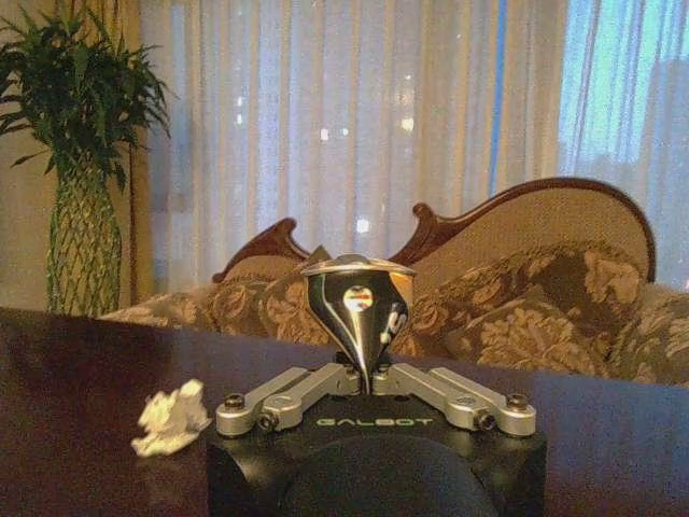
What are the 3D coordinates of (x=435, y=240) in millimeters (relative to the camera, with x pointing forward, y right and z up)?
(1656, 374, 80)

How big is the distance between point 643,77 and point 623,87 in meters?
0.09

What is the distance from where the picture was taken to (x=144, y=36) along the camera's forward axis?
251.8 centimetres

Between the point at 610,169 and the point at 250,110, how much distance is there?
1.93 meters

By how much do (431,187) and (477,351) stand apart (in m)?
1.23

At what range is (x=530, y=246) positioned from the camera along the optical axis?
1395 millimetres

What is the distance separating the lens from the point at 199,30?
2439 millimetres

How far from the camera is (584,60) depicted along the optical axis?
200.5 centimetres

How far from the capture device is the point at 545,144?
2090mm

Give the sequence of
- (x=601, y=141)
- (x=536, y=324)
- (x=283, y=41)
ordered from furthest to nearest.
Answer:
(x=283, y=41), (x=601, y=141), (x=536, y=324)

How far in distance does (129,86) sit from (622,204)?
198.2cm

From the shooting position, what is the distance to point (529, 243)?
1.46 m

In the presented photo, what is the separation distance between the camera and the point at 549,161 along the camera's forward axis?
2.09 m

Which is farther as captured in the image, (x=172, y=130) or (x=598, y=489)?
(x=172, y=130)

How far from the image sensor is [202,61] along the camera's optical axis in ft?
8.07

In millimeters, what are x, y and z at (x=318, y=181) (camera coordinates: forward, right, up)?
(2396, -126, 453)

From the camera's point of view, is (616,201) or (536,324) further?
(616,201)

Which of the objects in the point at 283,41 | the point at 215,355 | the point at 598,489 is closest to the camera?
the point at 598,489

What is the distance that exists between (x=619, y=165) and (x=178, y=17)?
2536 millimetres

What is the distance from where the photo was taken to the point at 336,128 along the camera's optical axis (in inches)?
91.81

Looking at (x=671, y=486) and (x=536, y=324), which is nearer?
(x=671, y=486)

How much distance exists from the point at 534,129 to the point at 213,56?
182.6 cm

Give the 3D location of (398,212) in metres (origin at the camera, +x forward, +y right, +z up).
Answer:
(2.302, 0.319, 0.264)
